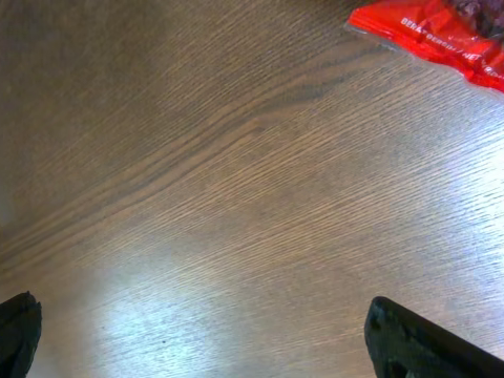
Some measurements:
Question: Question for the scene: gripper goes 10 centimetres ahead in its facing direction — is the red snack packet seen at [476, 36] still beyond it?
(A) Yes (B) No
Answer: (B)

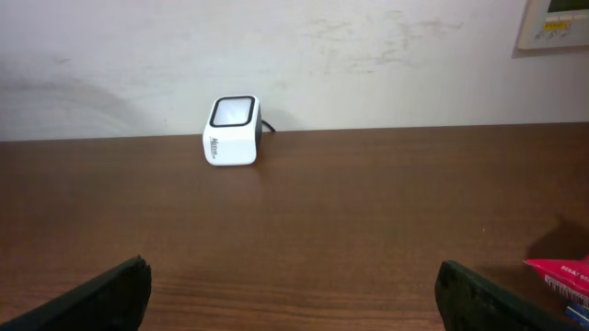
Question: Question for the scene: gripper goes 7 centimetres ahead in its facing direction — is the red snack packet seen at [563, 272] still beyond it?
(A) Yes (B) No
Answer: (A)

